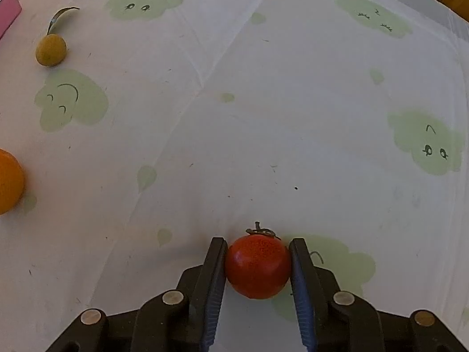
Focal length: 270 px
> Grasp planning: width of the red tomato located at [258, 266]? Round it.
3 centimeters wide.
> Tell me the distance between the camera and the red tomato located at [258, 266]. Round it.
11 centimeters from the camera.
